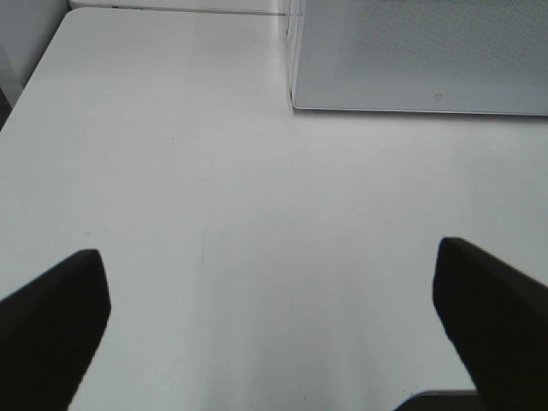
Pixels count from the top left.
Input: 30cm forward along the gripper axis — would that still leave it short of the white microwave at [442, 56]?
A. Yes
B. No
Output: A.
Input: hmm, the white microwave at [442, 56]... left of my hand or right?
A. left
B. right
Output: B.
